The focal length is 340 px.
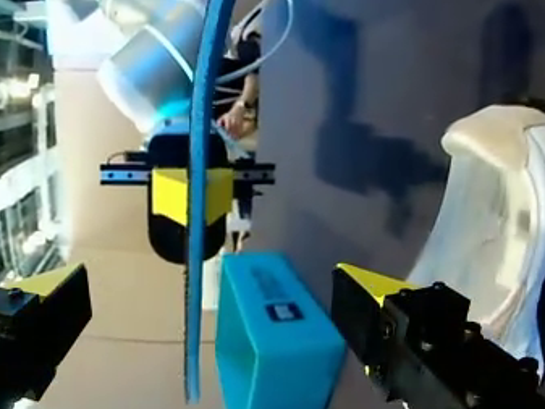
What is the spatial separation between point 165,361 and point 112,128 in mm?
1693

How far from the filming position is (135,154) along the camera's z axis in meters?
0.25

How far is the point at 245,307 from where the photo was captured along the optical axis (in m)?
0.57

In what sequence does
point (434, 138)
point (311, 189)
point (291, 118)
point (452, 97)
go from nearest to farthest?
point (452, 97) → point (434, 138) → point (311, 189) → point (291, 118)

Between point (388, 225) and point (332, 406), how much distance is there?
1.094ft

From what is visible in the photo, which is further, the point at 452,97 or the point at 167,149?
the point at 452,97

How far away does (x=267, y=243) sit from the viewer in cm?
91.8

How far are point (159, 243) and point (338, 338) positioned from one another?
0.34 metres

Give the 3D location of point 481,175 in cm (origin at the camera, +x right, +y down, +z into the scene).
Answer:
(13.6, -1.2, 19.2)

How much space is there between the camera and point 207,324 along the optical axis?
251.1 centimetres

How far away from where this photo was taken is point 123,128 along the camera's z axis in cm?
213.3

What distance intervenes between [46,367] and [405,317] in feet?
0.29

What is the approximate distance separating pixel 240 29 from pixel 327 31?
3.351 feet

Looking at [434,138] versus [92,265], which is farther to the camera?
[92,265]

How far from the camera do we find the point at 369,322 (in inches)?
3.47

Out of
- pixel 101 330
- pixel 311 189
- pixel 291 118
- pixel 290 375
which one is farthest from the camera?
pixel 101 330

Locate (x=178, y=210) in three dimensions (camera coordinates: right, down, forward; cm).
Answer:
(-4.9, 0.4, 17.7)

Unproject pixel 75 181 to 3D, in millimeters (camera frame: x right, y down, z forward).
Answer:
(-1449, -125, 2234)

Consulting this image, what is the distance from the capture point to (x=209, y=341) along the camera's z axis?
7.949 feet

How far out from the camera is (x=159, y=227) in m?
0.28

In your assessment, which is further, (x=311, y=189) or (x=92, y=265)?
(x=92, y=265)

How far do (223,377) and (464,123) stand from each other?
2.559 ft

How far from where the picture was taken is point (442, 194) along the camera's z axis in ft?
1.05
